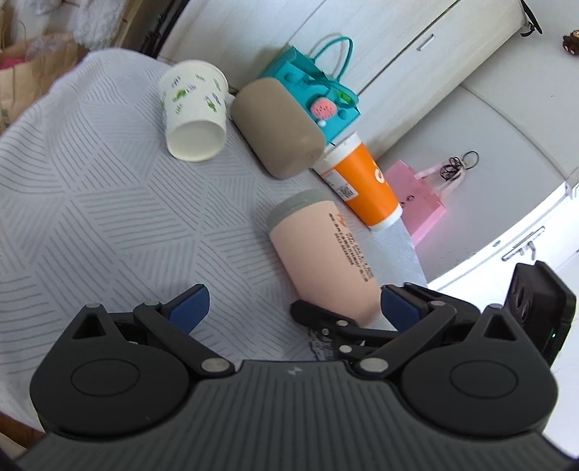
What's the minimum gripper opening that fits around the orange cup seen at x=348, y=167 (centimetres)? Just the number.

6.7

Please tell me the depth of the tan cup seen at x=324, y=262 as seen from the camera. (in centimetres) Just the number.

19.3

Estimate, in the real 3D scene, the distance from the tan cup seen at x=324, y=262 to the orange cup seen at x=348, y=167. (in centimetres) Just the number.

18.9

What's the z-distance of the pink bag from the camera (centimetres)? Just the number.

91.5

How far away from the viewer does the orange cup seen at x=348, y=167 sit (centimetres)? Just the number.

34.4

